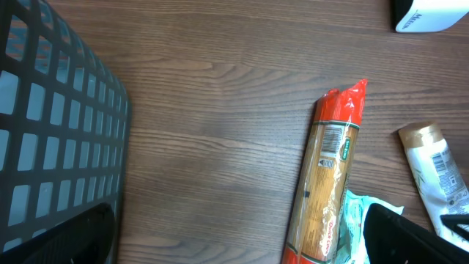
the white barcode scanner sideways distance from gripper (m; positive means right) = 0.281
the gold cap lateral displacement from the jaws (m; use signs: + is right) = 0.256
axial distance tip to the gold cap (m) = 0.221
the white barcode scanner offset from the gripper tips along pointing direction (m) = 0.325
